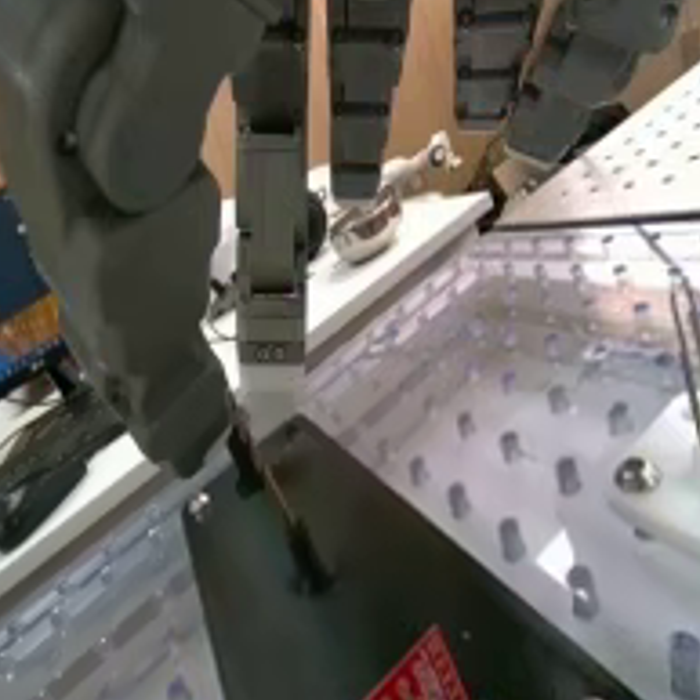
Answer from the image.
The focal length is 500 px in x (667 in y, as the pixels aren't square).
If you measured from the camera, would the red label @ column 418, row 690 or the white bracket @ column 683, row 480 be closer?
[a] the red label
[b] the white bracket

[a] the red label

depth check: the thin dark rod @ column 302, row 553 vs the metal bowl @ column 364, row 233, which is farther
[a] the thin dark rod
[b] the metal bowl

[b] the metal bowl

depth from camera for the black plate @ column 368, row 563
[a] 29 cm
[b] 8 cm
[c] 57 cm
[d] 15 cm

[d] 15 cm

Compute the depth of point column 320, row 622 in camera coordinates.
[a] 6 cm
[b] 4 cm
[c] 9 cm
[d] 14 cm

[d] 14 cm

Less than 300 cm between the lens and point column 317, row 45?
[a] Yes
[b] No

[a] Yes

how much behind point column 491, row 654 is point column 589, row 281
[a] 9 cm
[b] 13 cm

[b] 13 cm

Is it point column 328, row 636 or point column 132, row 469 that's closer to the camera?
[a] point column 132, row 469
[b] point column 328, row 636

[b] point column 328, row 636

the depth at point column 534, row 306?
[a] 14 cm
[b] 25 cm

[b] 25 cm

